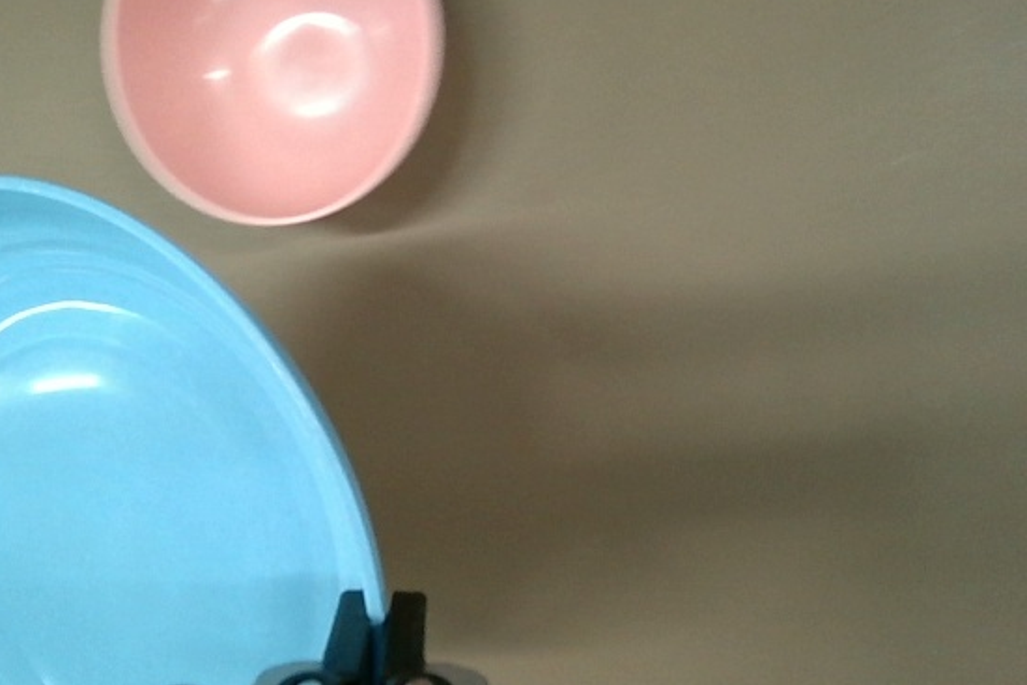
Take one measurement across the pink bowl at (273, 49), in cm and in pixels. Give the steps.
Actual size ≈ 13.7 cm
Edges: (103, 73), (439, 73)
Size in the image = 439 - 103 = 336 px
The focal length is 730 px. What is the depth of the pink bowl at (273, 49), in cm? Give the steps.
Depth = focal length × actual size / size in the image = 730 × 13.7 / 336 = 29.8 cm
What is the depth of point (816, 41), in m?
0.297
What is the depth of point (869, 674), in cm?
34.4
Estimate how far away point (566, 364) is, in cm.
34.0
